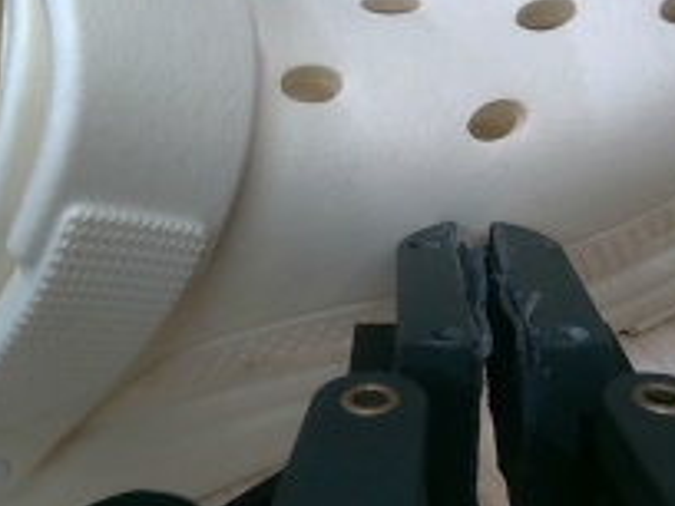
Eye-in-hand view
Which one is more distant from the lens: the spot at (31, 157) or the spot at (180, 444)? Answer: Farther: the spot at (180, 444)
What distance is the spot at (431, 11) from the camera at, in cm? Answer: Maybe 11.5 cm.
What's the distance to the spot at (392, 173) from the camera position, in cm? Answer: It's about 9.6 cm away.
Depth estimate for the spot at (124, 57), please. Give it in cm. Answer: Approximately 7.8 cm.
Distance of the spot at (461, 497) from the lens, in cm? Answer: It's roughly 7.7 cm from the lens.
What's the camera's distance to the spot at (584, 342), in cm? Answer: Close to 7.3 cm.
